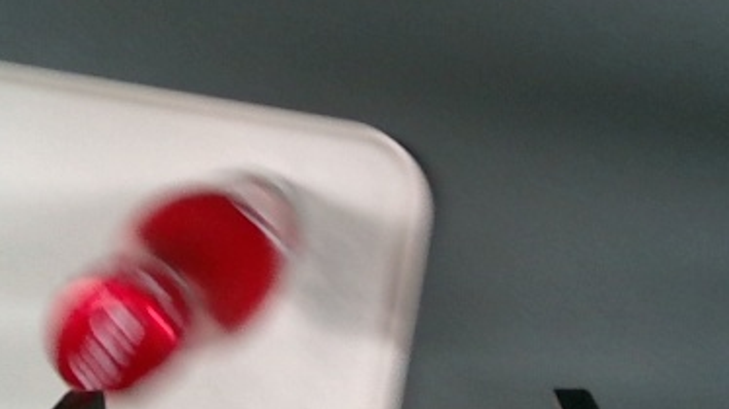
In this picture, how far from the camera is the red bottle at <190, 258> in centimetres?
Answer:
21.5 cm
